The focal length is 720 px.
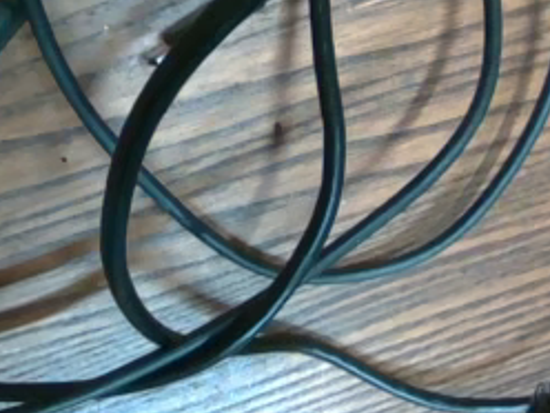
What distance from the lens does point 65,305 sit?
0.580 ft

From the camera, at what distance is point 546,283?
222 mm

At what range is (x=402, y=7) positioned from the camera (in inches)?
7.24

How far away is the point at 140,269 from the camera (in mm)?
181

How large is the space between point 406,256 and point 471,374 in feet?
0.154

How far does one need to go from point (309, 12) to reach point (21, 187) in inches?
3.17

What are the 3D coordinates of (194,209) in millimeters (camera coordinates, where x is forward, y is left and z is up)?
(181, 21, -1)

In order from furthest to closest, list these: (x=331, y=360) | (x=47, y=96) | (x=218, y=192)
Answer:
(x=331, y=360), (x=218, y=192), (x=47, y=96)

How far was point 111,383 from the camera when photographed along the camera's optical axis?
177 millimetres

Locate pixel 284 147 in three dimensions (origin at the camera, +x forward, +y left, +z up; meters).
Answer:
(0.184, -0.002, 0.015)

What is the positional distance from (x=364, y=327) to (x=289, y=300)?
0.080 feet

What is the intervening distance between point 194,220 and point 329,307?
1.91 inches

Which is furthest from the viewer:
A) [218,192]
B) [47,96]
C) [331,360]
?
[331,360]

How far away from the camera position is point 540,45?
0.199 metres

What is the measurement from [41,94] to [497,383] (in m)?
0.157

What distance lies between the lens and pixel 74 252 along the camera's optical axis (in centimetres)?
17.4

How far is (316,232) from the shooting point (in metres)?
0.178

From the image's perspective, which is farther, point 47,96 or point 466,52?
point 466,52

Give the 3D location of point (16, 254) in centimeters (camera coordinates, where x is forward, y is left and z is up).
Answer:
(16.9, 6.3, -1.2)

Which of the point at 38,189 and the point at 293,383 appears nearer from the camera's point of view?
the point at 38,189

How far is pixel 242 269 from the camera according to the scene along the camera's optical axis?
0.622 feet
